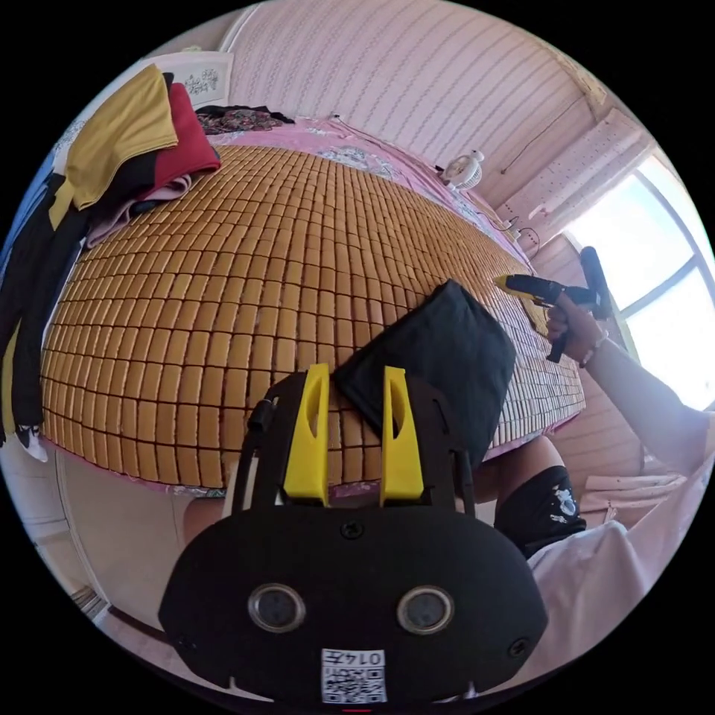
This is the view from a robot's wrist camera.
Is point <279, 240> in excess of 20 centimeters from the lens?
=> yes
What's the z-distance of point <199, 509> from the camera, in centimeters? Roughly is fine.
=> It's about 18 centimeters away.
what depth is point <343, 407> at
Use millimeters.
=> Looks like 255 millimeters.
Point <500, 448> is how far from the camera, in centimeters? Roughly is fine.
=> Estimated at 37 centimeters.
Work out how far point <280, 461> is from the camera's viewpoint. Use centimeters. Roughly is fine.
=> The depth is 7 centimeters.
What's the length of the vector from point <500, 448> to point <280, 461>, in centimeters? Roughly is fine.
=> Roughly 47 centimeters.
